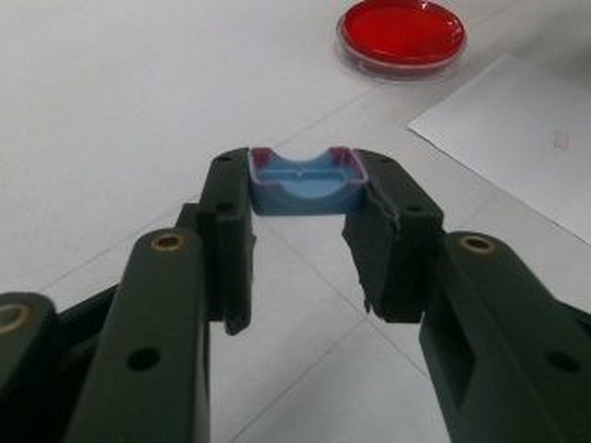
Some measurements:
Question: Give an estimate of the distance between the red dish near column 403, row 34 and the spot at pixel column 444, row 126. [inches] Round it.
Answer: 3 in

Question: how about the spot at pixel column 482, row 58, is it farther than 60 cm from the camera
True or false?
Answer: False

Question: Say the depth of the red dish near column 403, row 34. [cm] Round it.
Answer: 25 cm

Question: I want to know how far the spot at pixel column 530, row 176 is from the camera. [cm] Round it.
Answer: 20 cm

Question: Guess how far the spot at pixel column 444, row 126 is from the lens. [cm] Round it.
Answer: 22 cm

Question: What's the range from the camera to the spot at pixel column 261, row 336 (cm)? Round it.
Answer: 14 cm

